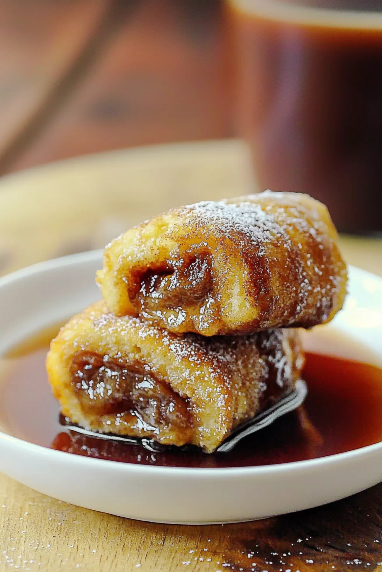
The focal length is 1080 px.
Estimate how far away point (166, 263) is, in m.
0.307
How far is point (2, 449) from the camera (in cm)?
28.1
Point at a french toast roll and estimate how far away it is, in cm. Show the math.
Location: (166, 378)
Edges: (48, 373), (293, 383)
Apparent span = sqrt((293 - 48)**2 + (383 - 373)**2) = 245 px
True span ~ 7.3 cm
Depth = focal length * true span / apparent span = 1080 * 7.3 / 245 = 32.2 cm
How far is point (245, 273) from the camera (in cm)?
29.8
